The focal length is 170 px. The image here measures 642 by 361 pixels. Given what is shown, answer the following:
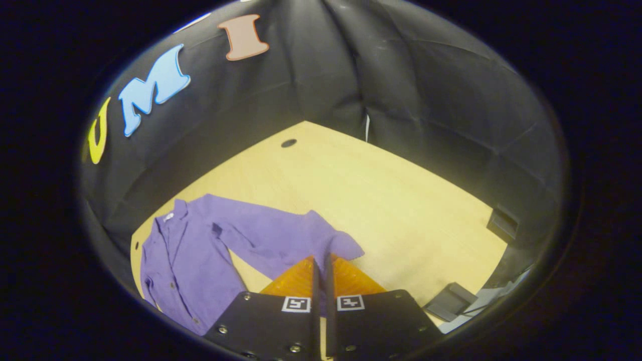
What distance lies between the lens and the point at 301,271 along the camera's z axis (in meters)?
0.11

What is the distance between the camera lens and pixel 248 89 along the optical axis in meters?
0.44

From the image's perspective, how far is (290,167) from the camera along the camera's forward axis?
40.4 cm

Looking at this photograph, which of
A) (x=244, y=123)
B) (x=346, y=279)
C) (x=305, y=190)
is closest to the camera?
(x=346, y=279)

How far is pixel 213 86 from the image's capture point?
352 millimetres

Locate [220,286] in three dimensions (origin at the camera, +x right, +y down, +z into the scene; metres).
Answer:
(-0.174, 0.198, 0.182)

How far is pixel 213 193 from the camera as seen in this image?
1.313 feet

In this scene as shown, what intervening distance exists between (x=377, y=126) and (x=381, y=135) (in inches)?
1.92

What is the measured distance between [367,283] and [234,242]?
25.8 cm

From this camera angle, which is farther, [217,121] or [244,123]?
[244,123]

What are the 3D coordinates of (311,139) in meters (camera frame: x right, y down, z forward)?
(-0.033, -0.168, 0.503)

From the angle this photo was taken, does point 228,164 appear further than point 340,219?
Yes

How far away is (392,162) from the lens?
1.105ft

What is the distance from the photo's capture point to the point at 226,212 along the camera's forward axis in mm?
311

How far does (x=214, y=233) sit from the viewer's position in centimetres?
26.8

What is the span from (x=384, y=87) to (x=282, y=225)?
2.049 ft

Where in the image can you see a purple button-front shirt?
[185,271]

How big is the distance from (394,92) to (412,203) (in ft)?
1.61
